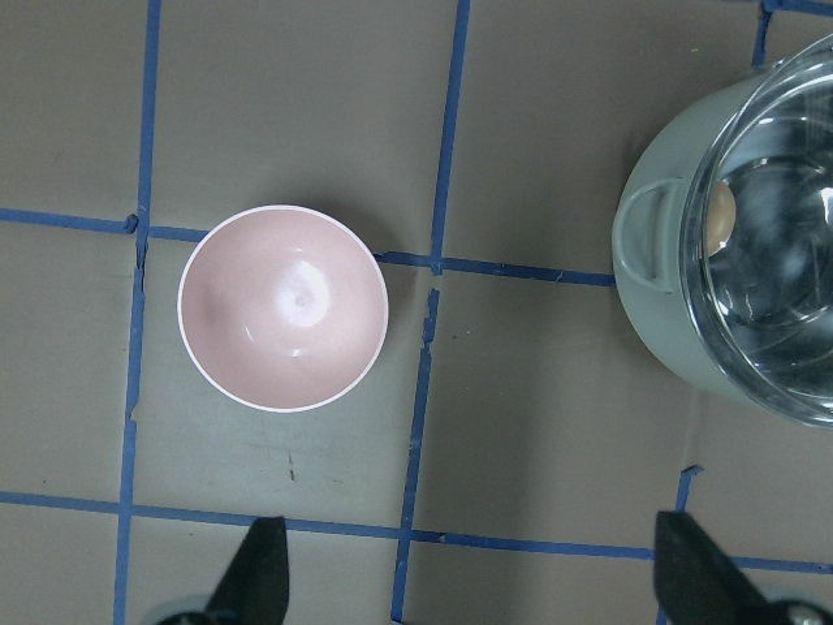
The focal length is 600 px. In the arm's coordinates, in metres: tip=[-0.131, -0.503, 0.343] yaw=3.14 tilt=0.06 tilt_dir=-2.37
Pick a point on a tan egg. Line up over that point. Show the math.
Tan egg: at (721, 207)
Going straight down, the gripper lands at: (420, 353)
Error right in the picture ~ 0.212 m
Error up in the picture ~ 0.109 m
Picture right, in the arm's axes = (cos(yaw), sin(yaw)) = (cos(3.14), sin(3.14)) = (-1.000, 0.002)
Picture up, in the arm's axes = (-sin(yaw), cos(yaw)) = (-0.002, -1.000)
Move = error right * picture right + error up * picture up = 0.212 * (-1.000, 0.002) + 0.109 * (-0.002, -1.000) = (-0.212, -0.109) m
Goal = tip + move = (-0.131, -0.503) + (-0.212, -0.109) = (-0.343, -0.612) m
Length of the move = sqrt((-0.212)**2 + (-0.109)**2) = 0.238 m
Lined up before moving (within 0.02 m)? 0.238 >= 0.02, so no
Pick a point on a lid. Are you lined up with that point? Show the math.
Lid: at (756, 240)
Going straight down, the gripper lands at: (420, 353)
Error right in the picture ~ 0.257 m
Error up in the picture ~ 0.086 m
Picture right, in the arm's axes = (cos(yaw), sin(yaw)) = (cos(3.14), sin(3.14)) = (-1.000, 0.002)
Picture up, in the arm's axes = (-sin(yaw), cos(yaw)) = (-0.002, -1.000)
Move = error right * picture right + error up * picture up = 0.257 * (-1.000, 0.002) + 0.086 * (-0.002, -1.000) = (-0.257, -0.085) m
Goal = tip + move = (-0.131, -0.503) + (-0.257, -0.085) = (-0.388, -0.588) m
Length of the move = sqrt((-0.257)**2 + (-0.085)**2) = 0.271 m
Lined up (within 0.02 m)? 0.271 >= 0.02, so no
